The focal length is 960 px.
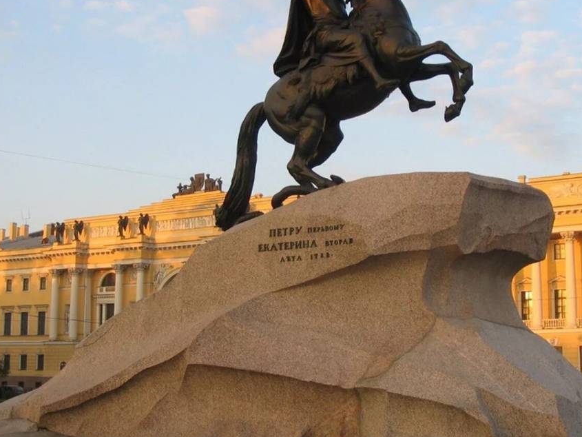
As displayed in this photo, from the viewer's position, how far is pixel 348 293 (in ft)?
33.3

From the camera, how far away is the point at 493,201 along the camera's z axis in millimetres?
9975

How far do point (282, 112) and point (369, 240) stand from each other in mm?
2780

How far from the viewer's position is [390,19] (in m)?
11.2

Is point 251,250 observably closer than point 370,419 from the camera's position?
No

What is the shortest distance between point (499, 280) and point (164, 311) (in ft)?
12.8

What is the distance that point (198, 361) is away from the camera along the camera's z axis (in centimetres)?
1002

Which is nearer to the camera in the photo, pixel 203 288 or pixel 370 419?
pixel 370 419

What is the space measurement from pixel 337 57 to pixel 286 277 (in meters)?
2.81

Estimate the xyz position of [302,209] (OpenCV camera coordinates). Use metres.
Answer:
(0.12, -0.09, 10.58)

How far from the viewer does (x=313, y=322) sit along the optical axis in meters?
10.1

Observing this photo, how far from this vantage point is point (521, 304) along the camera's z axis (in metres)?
68.6

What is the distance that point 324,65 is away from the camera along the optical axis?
457 inches

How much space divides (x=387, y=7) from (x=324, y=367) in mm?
4386

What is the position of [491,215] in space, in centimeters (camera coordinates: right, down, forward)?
(208, -3, 995)

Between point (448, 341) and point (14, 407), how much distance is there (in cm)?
535

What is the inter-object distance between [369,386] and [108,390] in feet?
10.3

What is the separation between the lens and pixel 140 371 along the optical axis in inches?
411

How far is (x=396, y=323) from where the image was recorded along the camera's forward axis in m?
9.79

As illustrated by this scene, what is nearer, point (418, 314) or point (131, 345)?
point (418, 314)

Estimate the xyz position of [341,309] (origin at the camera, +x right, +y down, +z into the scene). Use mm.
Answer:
(536, 952, 10120)
